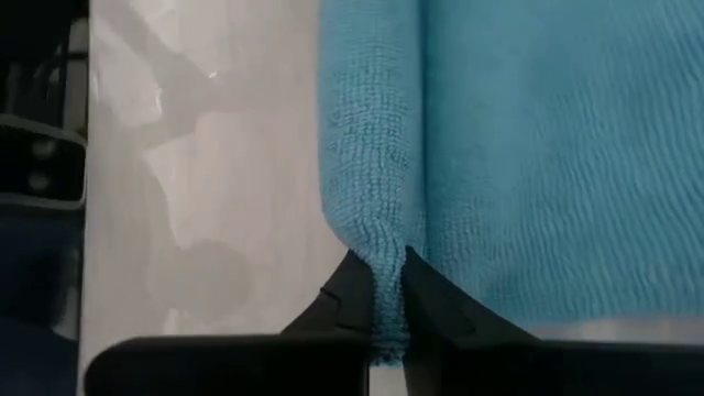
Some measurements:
[request] Could you estimate how far the towel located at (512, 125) is from the fingertips of the gripper? No need to be exact.
[reply] about 66mm
